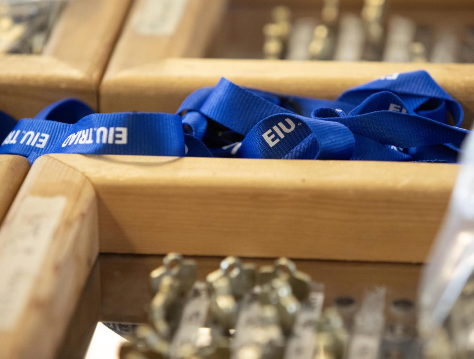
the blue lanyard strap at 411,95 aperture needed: 0.020 meters
